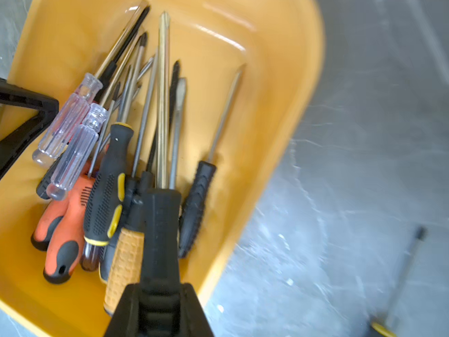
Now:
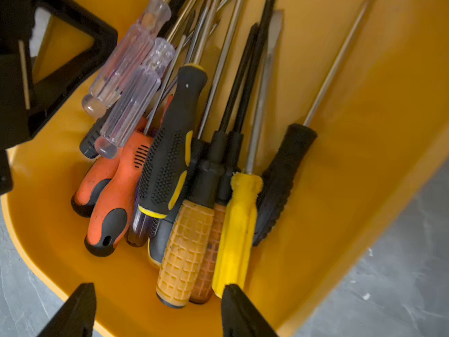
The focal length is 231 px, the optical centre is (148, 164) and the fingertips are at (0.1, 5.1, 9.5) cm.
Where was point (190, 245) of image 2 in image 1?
[127, 264]
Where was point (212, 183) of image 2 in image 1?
[142, 212]
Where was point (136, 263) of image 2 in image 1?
[90, 285]
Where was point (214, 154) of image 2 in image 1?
[142, 189]
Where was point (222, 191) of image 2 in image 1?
[153, 217]
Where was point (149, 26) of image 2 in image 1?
[85, 95]
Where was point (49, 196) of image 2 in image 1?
[10, 236]
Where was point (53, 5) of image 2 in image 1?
[2, 98]
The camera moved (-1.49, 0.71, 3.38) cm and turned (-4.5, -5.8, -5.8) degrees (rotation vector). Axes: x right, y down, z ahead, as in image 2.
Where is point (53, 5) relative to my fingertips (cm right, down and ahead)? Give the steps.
Match in image 1: (2, 98)
Lens distortion: small, but non-square pixels can throw off triangulation
Depth ≈ 9.5 cm
Right of the camera ≈ -4.0 cm
Down from the camera ≈ -6.1 cm
Offset = (right, down, depth) − fingertips = (-4.0, -6.1, 9.5) − (0.1, 5.1, 9.5) = (-4.1, -11.2, 0.0) cm
Between the fingers? no
